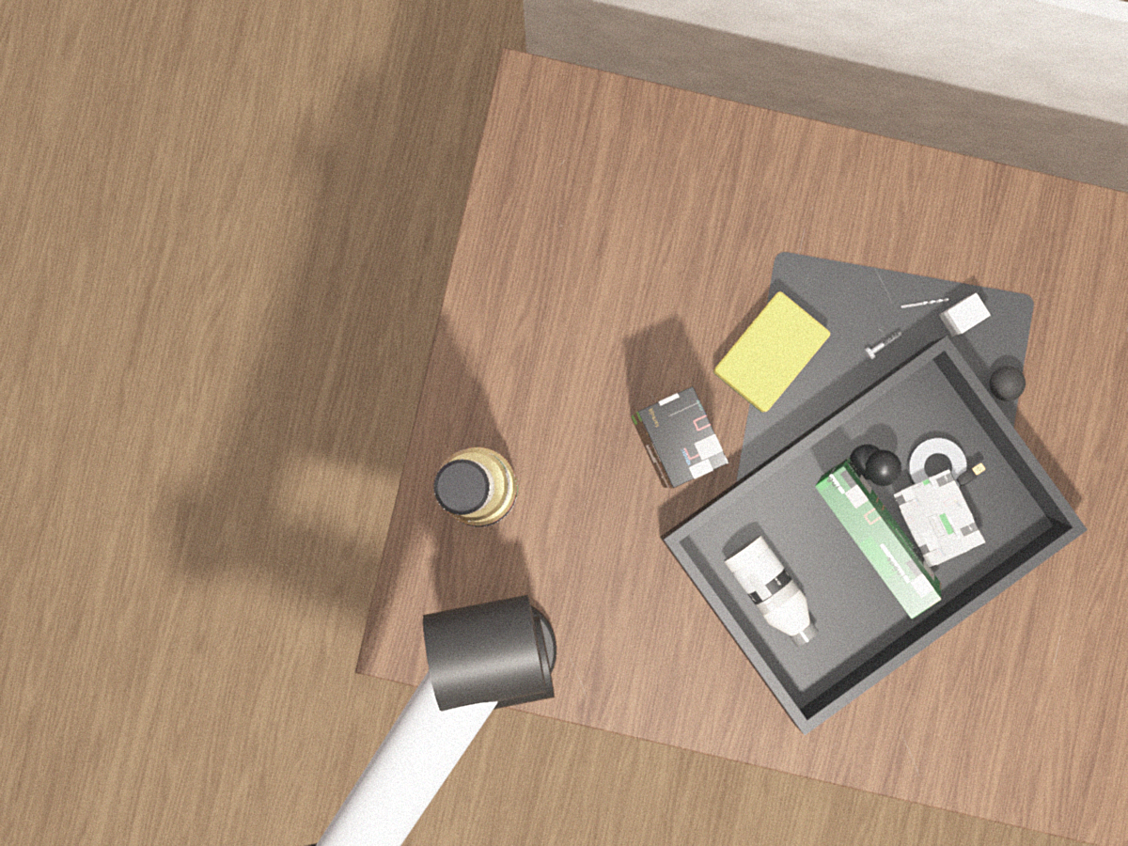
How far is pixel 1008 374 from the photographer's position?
1.831m

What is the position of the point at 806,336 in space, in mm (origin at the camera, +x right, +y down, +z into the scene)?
(271, -96, 1834)

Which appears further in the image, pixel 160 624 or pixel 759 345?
pixel 160 624

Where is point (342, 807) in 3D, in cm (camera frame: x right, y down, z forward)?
(-20.2, 35.1, 150.4)

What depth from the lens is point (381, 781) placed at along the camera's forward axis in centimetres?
145.6

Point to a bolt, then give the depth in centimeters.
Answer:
(881,345), 185.8 centimeters

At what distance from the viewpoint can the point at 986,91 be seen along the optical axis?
81.29 inches

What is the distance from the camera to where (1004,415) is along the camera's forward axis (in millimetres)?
1791

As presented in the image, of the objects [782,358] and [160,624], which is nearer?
[782,358]

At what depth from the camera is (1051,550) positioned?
1.787 meters

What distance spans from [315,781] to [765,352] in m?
1.241

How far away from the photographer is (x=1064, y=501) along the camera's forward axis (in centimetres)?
178.9

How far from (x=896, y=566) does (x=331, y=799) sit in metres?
1.268

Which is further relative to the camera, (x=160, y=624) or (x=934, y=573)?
(x=160, y=624)

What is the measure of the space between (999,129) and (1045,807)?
90.9cm

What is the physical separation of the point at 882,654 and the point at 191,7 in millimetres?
1615

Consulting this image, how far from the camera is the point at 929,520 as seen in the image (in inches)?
71.22

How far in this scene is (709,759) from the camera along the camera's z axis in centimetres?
268.2
